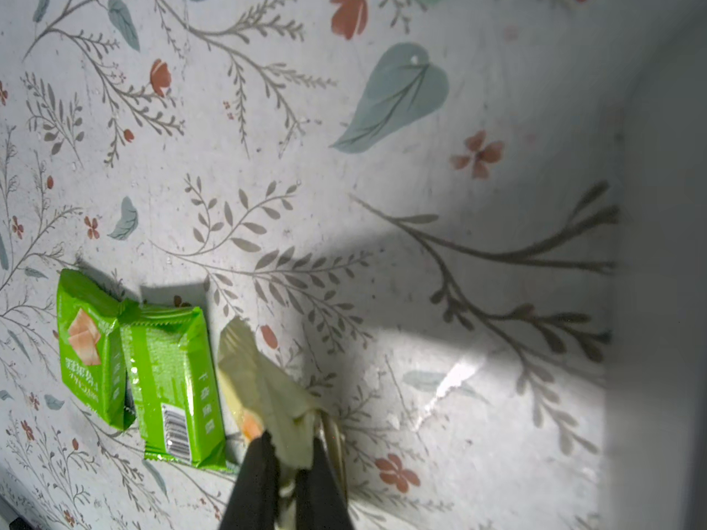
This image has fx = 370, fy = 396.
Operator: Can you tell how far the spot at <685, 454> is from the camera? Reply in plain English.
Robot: The photo places the spot at <685, 454> at a depth of 103 mm.
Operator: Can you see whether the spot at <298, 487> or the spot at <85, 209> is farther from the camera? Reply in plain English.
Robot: Of the spot at <298, 487> and the spot at <85, 209>, the more distant from the viewpoint is the spot at <85, 209>.
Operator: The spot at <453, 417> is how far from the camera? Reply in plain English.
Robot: The spot at <453, 417> has a depth from the camera of 122 mm.
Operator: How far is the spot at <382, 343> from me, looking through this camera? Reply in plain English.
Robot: From the lens, the spot at <382, 343> is about 125 mm away.
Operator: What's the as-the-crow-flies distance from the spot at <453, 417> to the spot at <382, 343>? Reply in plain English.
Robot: The spot at <453, 417> and the spot at <382, 343> are 29 mm apart.
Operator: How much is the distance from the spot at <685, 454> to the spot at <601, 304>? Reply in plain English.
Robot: The distance from the spot at <685, 454> to the spot at <601, 304> is 37 mm.
